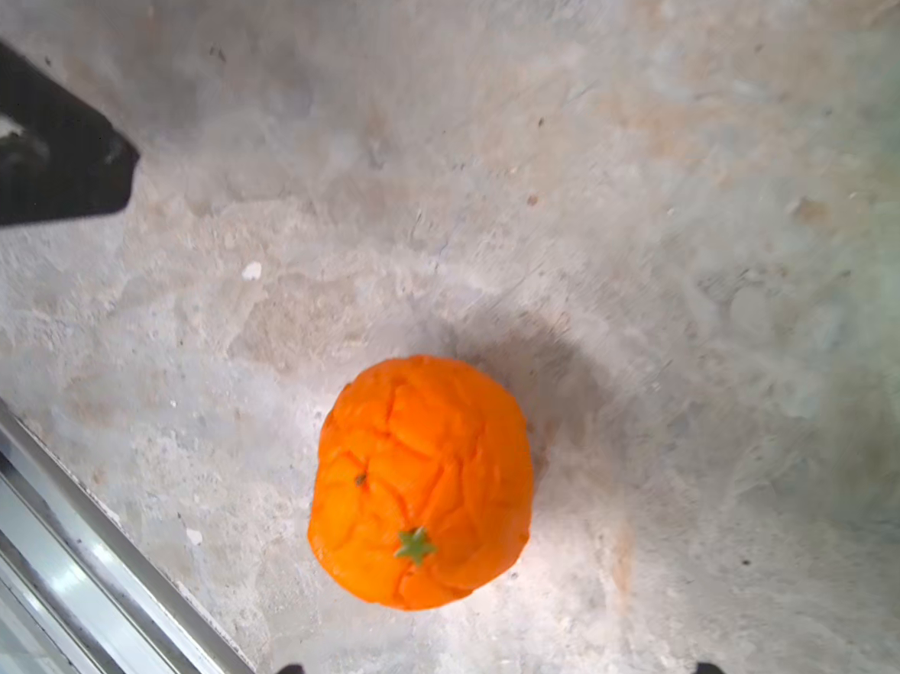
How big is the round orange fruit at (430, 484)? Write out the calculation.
Actual size ≈ 6.2 cm
Edges: (318, 470), (531, 498)
Size in pixels = √((531 - 318)² + (498 - 470)²) = 215 px
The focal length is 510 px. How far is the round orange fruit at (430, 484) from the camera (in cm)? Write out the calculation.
Depth = focal length · actual size / size in pixels = 510 · 6.2 / 215 = 14.7 cm
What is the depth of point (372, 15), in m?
0.201
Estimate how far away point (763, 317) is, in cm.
17.1
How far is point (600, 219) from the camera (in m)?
0.183
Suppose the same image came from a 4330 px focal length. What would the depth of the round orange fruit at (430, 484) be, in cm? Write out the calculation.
Depth = focal length · actual size / size in pixels = 4330 · 6.2 / 215 = 124.9 cm
